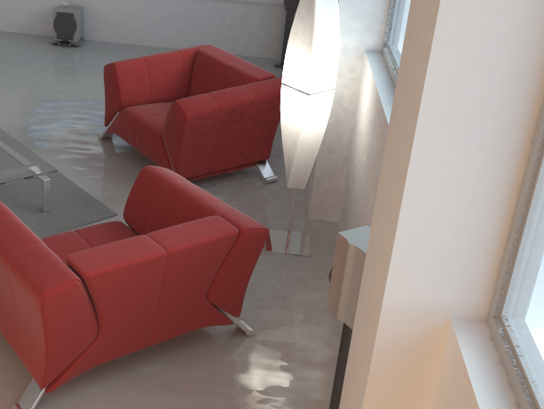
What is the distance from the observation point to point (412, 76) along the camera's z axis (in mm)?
2178

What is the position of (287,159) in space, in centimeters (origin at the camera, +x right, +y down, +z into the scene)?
(10, -27, 475)

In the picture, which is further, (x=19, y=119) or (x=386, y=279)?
(x=19, y=119)

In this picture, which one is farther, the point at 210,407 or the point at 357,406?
the point at 210,407

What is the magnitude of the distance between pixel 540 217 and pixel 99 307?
1931mm

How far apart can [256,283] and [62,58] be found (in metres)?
4.37

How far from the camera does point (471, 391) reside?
81.2 inches

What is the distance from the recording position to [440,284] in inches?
89.7

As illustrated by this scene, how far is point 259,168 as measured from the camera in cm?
578

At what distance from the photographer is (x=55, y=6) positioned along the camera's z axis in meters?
8.42

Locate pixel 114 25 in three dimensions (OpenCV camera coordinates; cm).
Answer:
(-173, -197, 850)

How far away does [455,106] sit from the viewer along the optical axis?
6.67ft

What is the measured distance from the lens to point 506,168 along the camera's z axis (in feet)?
6.92

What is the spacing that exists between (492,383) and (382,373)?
418 mm

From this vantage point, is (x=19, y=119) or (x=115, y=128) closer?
(x=115, y=128)

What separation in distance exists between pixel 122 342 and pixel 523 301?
6.53ft

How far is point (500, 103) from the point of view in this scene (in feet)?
6.65

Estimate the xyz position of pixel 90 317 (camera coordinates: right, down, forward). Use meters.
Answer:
(-0.76, 0.48, 3.32)

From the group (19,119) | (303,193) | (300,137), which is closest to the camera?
(300,137)

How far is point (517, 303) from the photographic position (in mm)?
2156

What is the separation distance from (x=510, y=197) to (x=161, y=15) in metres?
6.87

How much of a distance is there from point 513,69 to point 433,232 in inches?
19.4

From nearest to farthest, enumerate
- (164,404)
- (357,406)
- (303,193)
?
(357,406), (164,404), (303,193)
